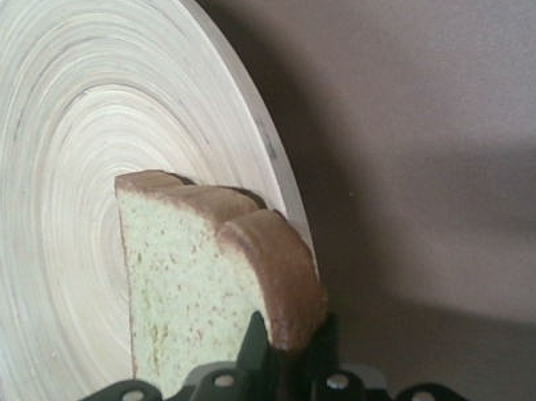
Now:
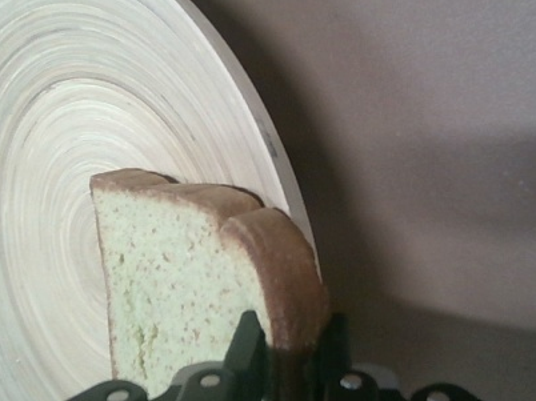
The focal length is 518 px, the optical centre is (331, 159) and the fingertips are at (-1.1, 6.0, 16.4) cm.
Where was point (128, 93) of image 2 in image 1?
[150, 98]
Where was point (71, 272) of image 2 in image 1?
[101, 271]
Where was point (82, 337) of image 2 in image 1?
[109, 334]
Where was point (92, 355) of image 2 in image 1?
[118, 351]
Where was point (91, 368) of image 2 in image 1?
[116, 364]
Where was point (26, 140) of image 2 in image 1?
[62, 144]
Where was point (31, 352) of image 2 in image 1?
[65, 347]
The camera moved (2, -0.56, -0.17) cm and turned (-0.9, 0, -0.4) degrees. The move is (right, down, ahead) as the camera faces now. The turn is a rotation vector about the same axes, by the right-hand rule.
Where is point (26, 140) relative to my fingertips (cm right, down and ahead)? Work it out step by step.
Match in image 1: (62, 144)
Lens distortion: small
Without the rotation = (62, 144) rotated by (0.9, 0, 0.4) degrees = (62, 134)
Parallax in x = 62 − 26 = 36 px
Pixels from centre = 62 − 331 = -269 px
Depth = (focal length × move right − pixels from centre × move ahead) ÷ parallax = (518 × 2 − (-269) × (-0.17)) ÷ 36 = (1036 − 45.73) ÷ 36 = 990.27 ÷ 36 = 27.5 cm
Right of the camera ≈ -16.4 cm
Down from the camera ≈ -1.0 cm
From the fingertips = (right, down, depth) − fingertips = (-16.4, -1.0, 27.5) − (-1.1, 6.0, 16.4) = (-15.3, -7.0, 11.1) cm
Between the fingers? no
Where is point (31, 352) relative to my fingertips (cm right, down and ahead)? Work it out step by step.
Match in image 1: (65, 347)
Lens distortion: small
Without the rotation = (65, 347) rotated by (0.9, 0, 0.4) degrees = (65, 336)
Parallax in x = 65 − 31 = 34 px
Pixels from centre = 65 − 331 = -266 px
Depth = (focal length × move right − pixels from centre × move ahead) ÷ parallax = (518 × 2 − (-266) × (-0.17)) ÷ 34 = (1036 − 45.22) ÷ 34 = 990.78 ÷ 34 = 29.1 cm
Right of the camera ≈ -17.1 cm
Down from the camera ≈ 11.0 cm
From the fingertips = (right, down, depth) − fingertips = (-17.1, 11.0, 29.1) − (-1.1, 6.0, 16.4) = (-16.0, 5.0, 12.7) cm
Between the fingers? no
